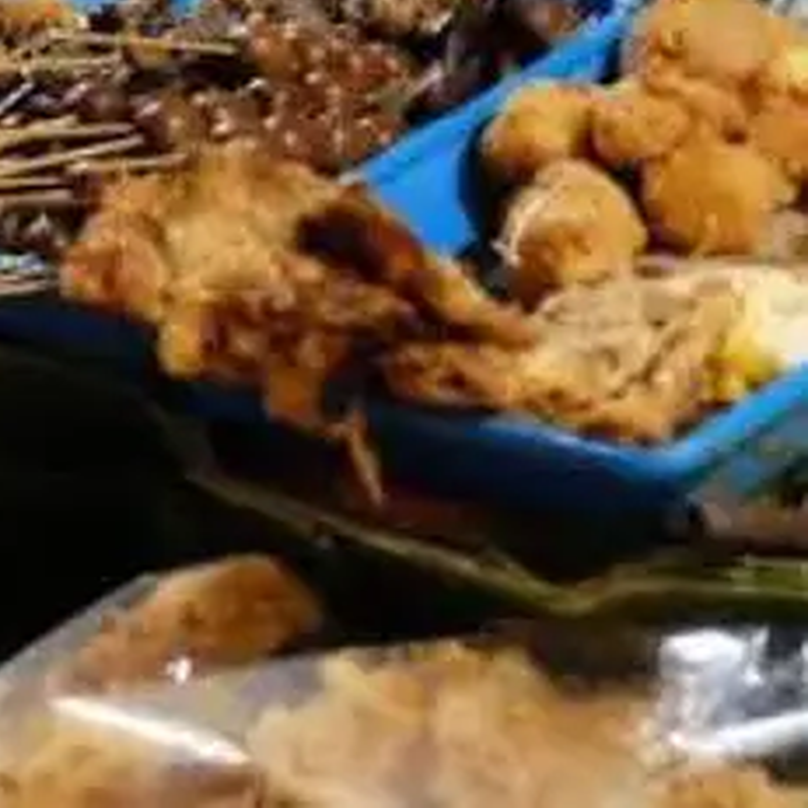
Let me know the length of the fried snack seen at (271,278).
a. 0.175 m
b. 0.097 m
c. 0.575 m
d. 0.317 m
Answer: a
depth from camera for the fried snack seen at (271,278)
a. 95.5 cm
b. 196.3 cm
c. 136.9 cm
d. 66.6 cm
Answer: b
